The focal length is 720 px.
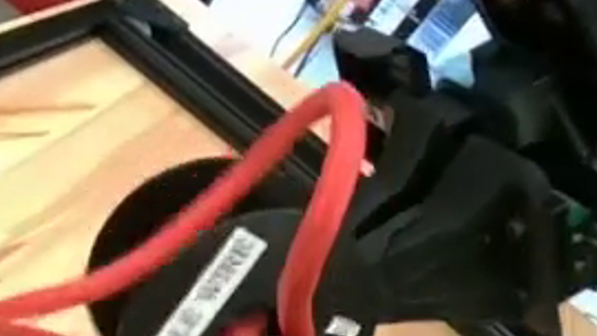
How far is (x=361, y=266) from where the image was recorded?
19.9cm

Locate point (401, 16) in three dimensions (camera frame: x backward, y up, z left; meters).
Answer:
(-3.084, 0.613, -0.410)

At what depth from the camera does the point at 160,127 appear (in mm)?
546

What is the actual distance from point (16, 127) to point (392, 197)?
12.59 inches

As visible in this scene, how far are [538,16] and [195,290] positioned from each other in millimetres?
116

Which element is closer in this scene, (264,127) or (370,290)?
(370,290)

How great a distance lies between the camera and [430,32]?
10.294 ft

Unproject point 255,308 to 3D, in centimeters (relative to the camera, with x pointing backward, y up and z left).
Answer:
(-15.7, -3.1, 1.0)

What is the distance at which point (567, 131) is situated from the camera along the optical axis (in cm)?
20.6

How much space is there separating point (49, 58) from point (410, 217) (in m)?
0.399

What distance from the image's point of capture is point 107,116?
0.516 metres

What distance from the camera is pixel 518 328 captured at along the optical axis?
59.7cm

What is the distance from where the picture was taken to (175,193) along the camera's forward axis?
0.591 ft

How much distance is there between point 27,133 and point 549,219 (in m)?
0.359

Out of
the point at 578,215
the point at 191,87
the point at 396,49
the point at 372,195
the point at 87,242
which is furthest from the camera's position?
the point at 191,87

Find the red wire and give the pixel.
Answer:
(297, 290)

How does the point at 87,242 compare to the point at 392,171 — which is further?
the point at 87,242

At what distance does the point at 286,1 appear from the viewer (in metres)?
3.126
